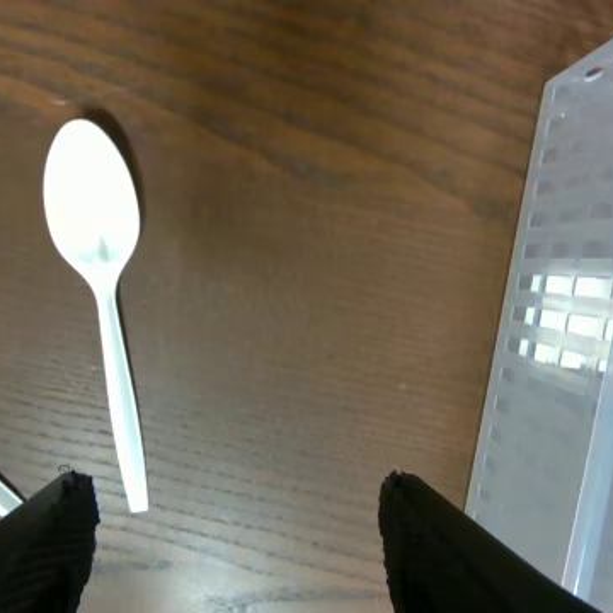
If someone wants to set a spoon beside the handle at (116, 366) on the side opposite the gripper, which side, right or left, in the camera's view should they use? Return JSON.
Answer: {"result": "left"}
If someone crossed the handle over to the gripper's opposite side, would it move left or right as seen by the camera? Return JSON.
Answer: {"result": "right"}
